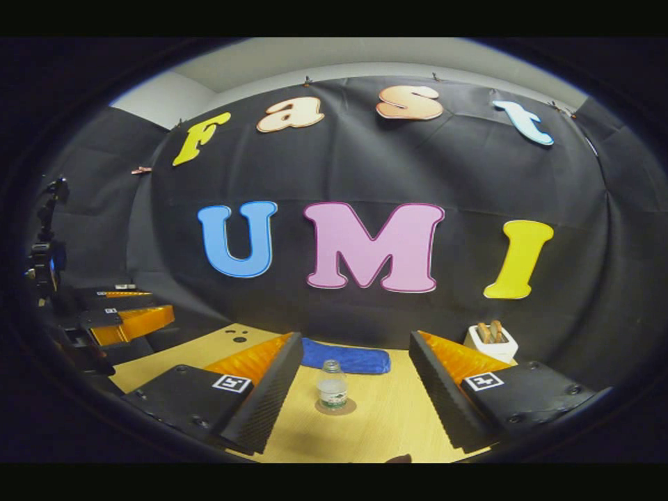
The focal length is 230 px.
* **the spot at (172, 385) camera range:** 5.9 cm
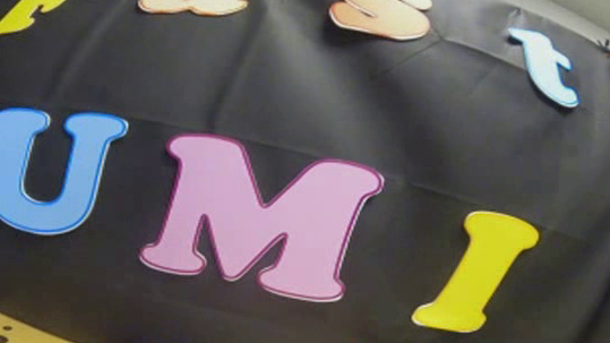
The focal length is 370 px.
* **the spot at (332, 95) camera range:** 69.8 cm
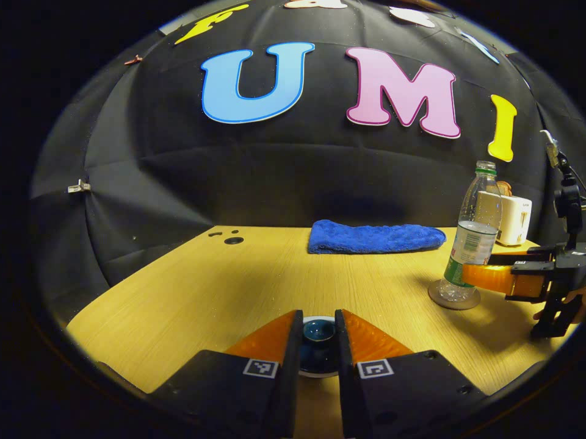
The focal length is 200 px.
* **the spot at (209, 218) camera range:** 60.3 cm
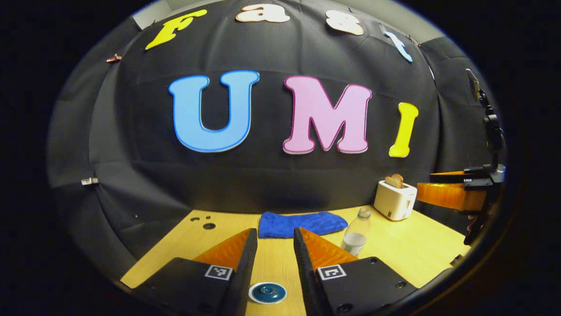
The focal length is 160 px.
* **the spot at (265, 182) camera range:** 54.7 cm
